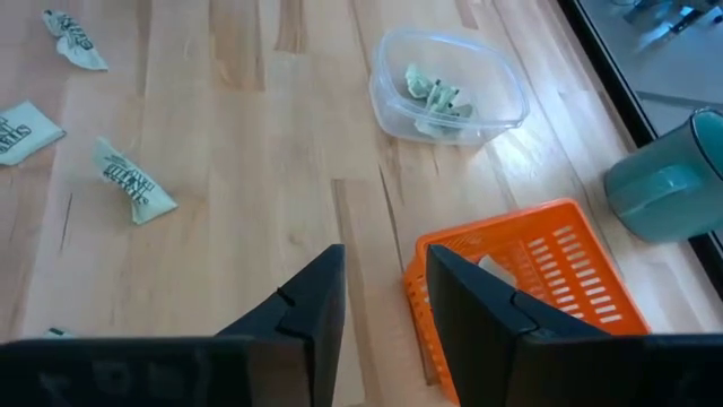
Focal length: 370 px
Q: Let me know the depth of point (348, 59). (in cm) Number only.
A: 34.9
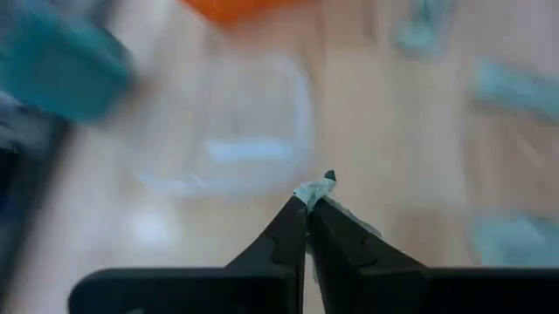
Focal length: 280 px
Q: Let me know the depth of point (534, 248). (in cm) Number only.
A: 13.8
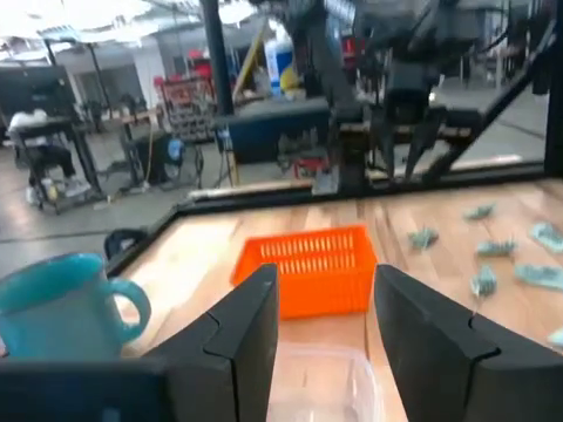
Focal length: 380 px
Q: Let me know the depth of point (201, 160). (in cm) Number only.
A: 377.1
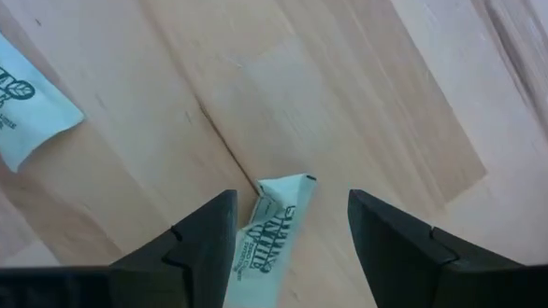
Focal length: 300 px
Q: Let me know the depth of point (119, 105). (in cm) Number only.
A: 12.2
